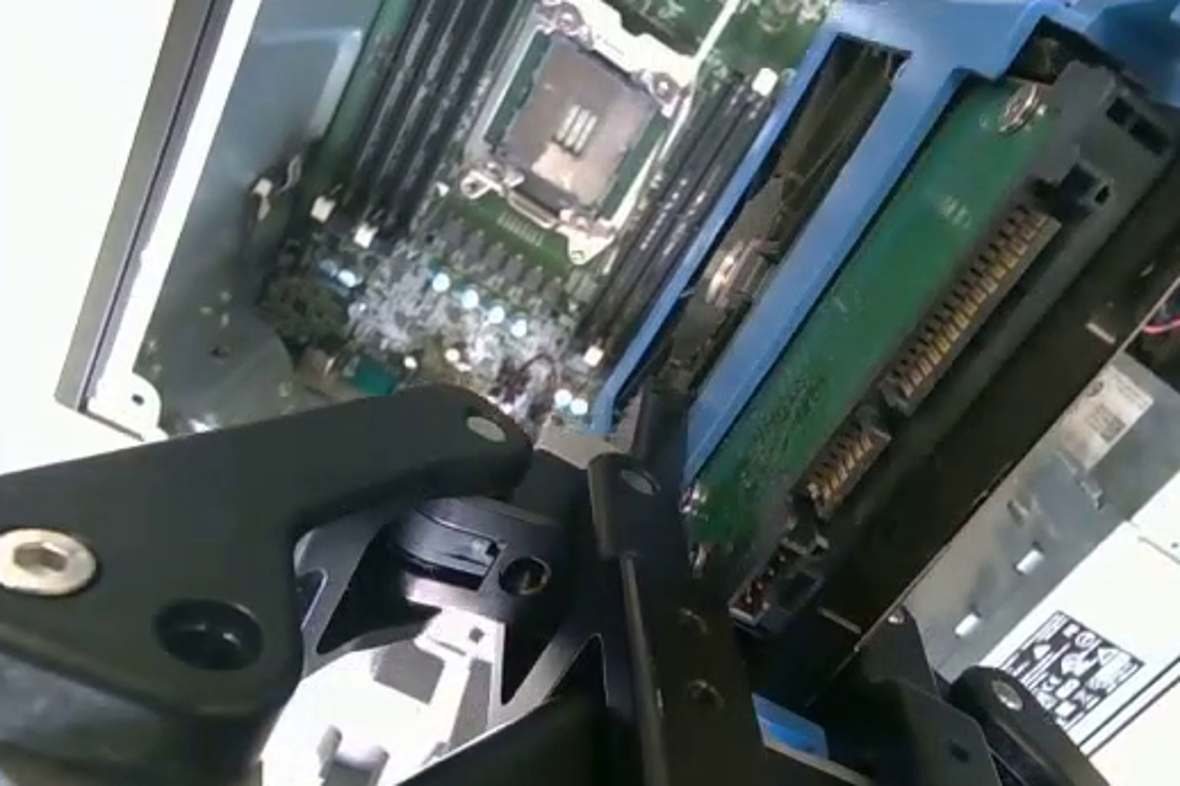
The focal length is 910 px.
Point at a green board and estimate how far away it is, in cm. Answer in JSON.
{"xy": [957, 185], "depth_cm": 10.8}
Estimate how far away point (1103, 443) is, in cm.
36.8
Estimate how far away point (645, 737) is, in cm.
7.7
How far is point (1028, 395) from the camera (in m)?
0.103
